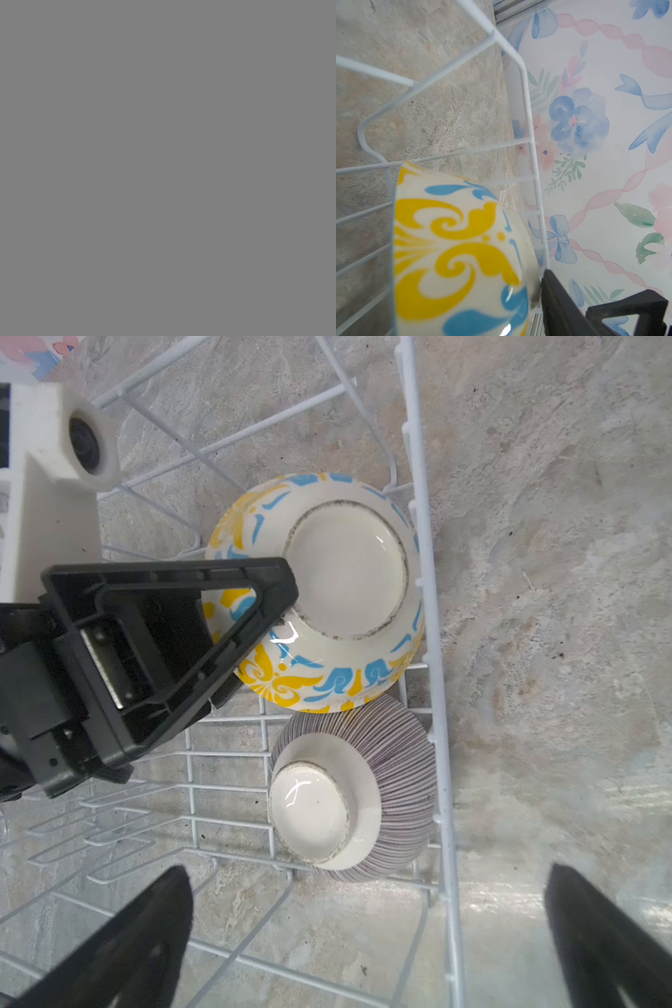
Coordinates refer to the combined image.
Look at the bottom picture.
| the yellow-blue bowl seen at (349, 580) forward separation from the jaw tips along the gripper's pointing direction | 9.8 cm |
